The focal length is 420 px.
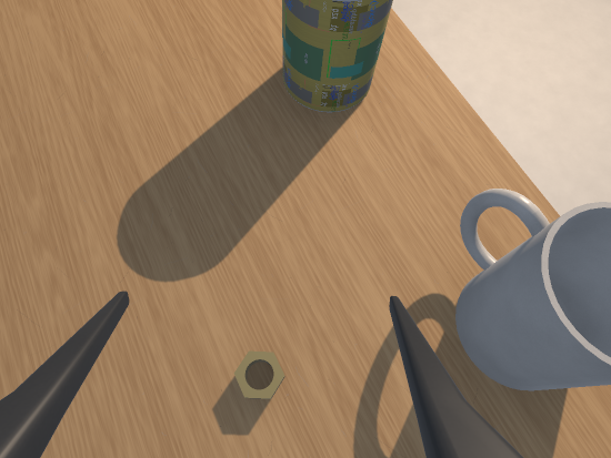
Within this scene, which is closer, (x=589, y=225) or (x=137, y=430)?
(x=589, y=225)

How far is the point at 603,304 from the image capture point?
25.1 centimetres

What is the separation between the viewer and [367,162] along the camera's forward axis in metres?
0.325

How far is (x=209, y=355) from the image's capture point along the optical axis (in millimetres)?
265

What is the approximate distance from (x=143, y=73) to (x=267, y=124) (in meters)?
0.115

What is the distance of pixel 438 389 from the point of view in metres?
0.101

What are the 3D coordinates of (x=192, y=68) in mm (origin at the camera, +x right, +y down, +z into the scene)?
(-95, -136, 353)

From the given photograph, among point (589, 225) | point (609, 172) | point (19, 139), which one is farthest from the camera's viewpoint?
point (609, 172)

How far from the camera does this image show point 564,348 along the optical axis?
18.5 cm

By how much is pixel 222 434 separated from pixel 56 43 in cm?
34.0

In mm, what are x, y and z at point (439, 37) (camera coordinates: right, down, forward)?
(457, -657, 1432)

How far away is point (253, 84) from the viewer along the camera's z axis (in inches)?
13.75

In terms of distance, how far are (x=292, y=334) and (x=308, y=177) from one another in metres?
0.115

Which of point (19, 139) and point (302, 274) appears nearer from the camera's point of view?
point (302, 274)

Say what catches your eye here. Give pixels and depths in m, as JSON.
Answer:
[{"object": "can", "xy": [334, 24], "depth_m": 0.259}, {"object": "nut", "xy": [246, 367], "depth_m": 0.250}, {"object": "mug", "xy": [587, 286], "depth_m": 0.259}]

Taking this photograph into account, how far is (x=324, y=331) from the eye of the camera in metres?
0.273

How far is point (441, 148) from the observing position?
0.333 metres

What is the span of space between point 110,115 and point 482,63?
1374mm
